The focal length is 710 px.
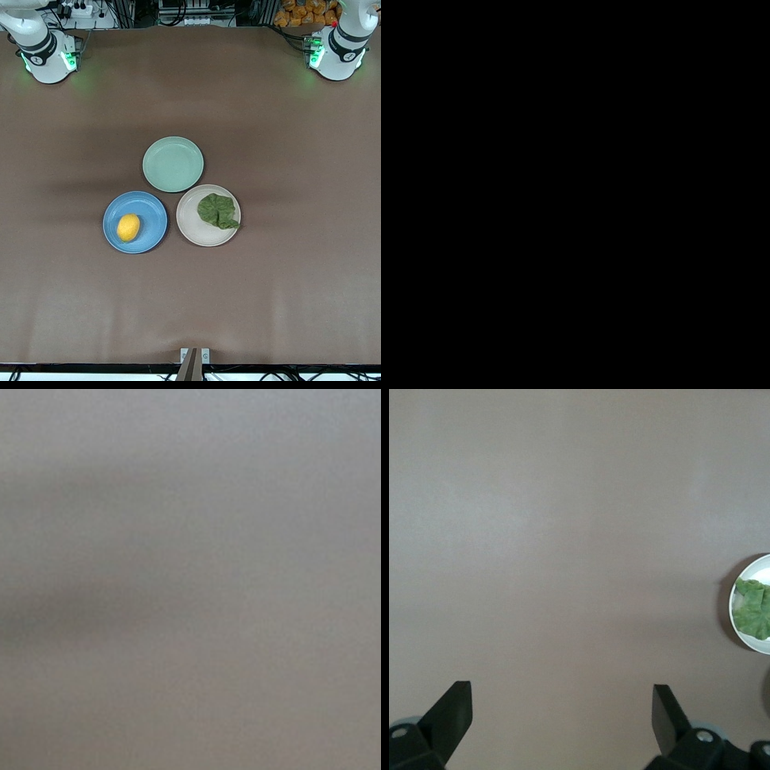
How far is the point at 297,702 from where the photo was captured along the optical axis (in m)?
0.61

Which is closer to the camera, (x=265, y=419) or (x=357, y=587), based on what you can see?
(x=265, y=419)

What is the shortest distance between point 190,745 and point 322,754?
0.12 metres

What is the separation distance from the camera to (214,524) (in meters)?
0.57

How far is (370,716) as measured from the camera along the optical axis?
618mm

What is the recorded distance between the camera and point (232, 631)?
0.60 metres

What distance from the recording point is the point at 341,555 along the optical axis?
582 millimetres

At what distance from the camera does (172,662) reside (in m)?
0.60

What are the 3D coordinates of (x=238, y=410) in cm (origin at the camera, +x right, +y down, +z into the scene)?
(3.7, -13.3, 55.0)

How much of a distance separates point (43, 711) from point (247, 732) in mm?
175

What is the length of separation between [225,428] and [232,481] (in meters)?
0.04

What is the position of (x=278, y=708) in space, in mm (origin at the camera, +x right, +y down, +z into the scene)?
(75, 109, 616)

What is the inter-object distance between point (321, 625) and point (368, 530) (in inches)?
3.48

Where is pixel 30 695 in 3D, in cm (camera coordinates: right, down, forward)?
(-13.6, 9.8, 61.1)

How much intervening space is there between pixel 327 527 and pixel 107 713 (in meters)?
0.24

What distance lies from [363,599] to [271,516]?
0.342ft

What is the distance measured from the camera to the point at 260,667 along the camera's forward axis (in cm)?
60.6

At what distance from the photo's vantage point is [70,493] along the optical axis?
56.6cm

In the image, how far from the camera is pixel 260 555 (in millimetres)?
581
